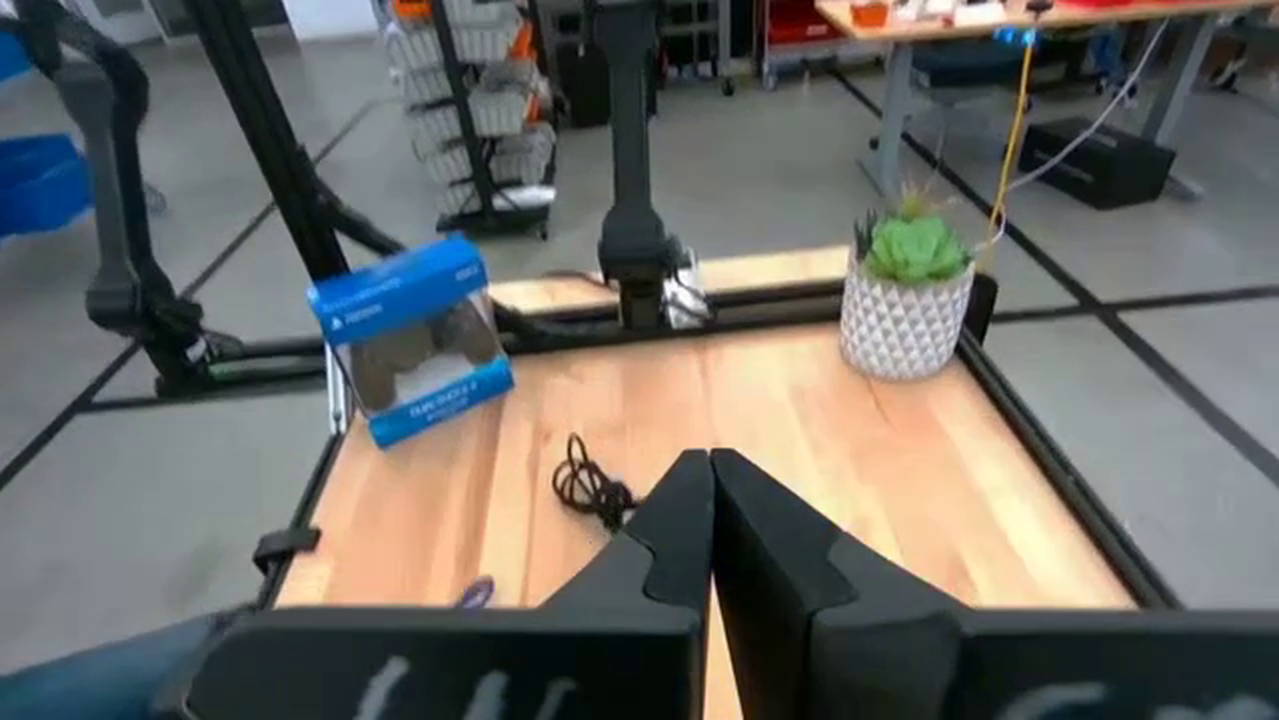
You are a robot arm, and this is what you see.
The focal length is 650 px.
1. Suppose the blue box at 402,311 and a cup placed at the exact middle of the image trade positions. Which way does the cup travel, left or right? Format: JSON
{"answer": "left"}
2. Would the blue box at 402,311 get closer to the centre if the camera's view shifted right? Format: JSON
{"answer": "no"}
